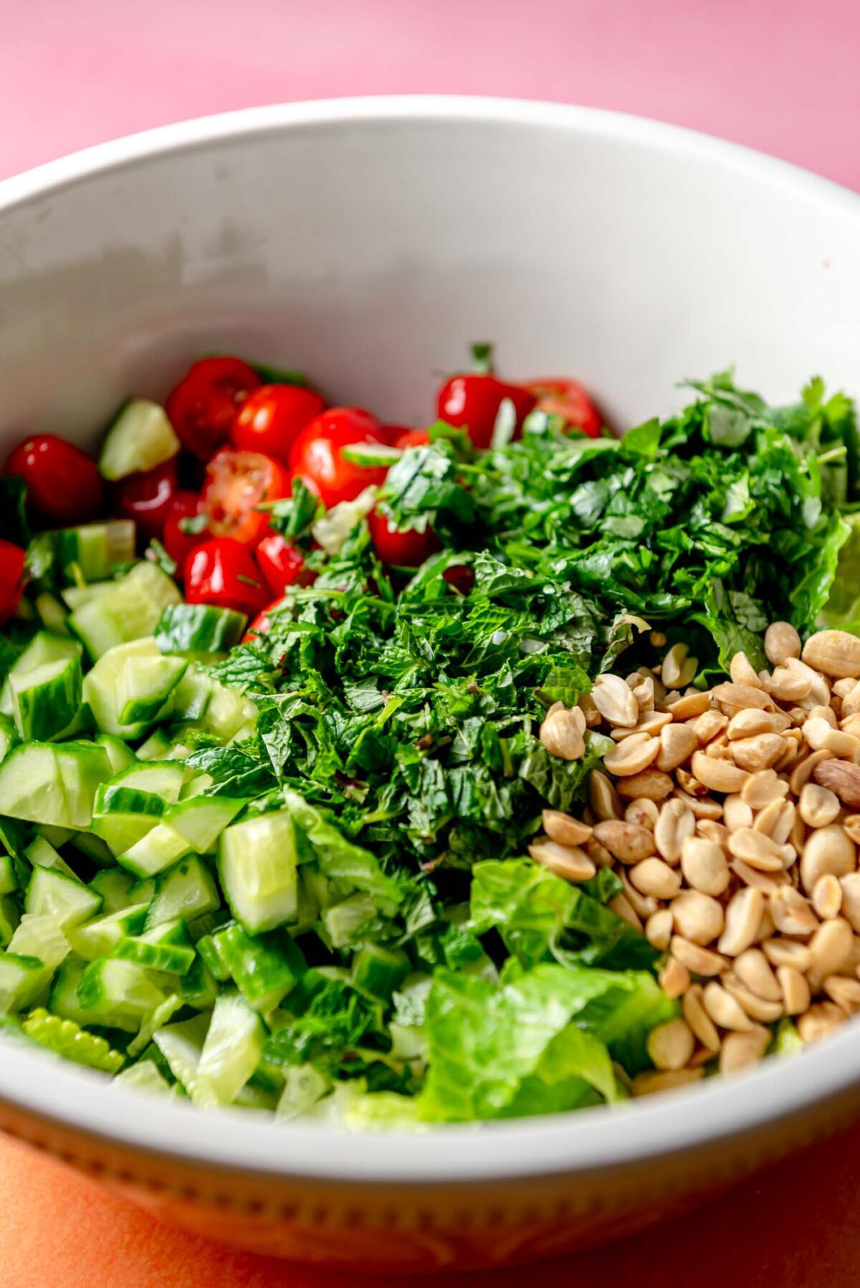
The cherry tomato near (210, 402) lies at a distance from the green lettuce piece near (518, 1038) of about twenty-three centimetres.
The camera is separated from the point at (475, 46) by sixty-five centimetres.
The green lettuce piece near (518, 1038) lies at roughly thirty-seven centimetres from the camera.
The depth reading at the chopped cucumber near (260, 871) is thirty-nine centimetres.
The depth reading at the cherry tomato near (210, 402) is fifty-three centimetres.
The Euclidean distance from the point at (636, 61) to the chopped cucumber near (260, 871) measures thirty-seven centimetres.
